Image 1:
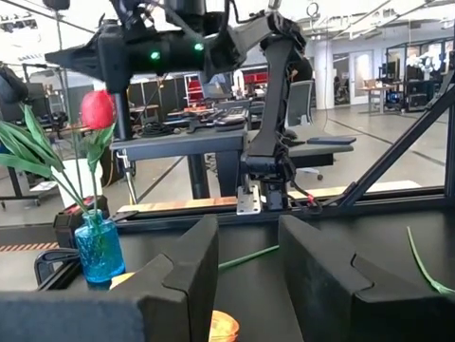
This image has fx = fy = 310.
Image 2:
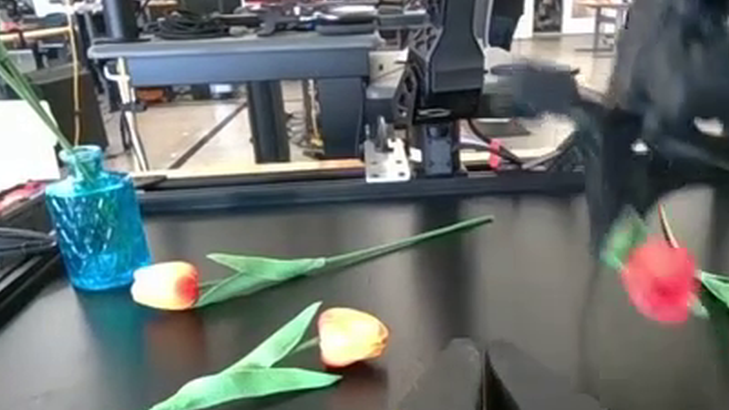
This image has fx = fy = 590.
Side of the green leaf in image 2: right.
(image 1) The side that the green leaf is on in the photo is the left.
